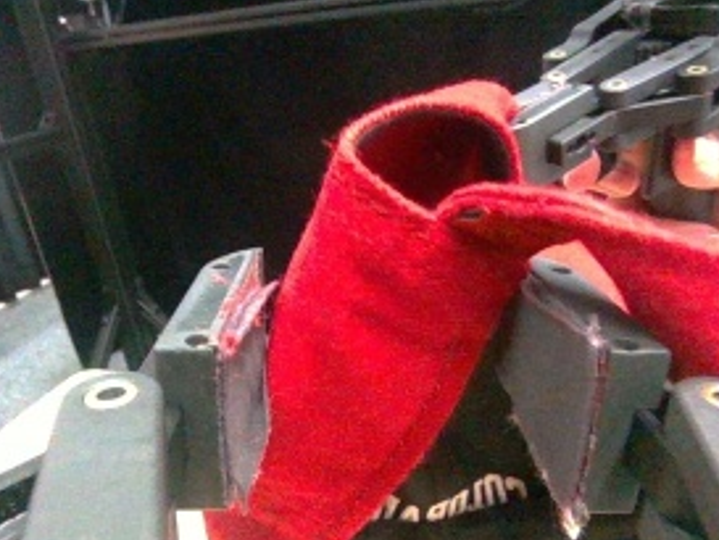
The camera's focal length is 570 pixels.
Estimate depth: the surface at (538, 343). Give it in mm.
Approximately 91 mm.
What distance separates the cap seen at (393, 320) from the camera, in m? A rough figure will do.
0.12 m or so.
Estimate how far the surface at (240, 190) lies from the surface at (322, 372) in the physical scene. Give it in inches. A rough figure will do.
53 in or so.
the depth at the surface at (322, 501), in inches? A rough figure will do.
Its depth is about 5 in.
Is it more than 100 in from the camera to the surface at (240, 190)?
no
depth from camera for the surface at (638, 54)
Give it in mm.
Looks like 211 mm.
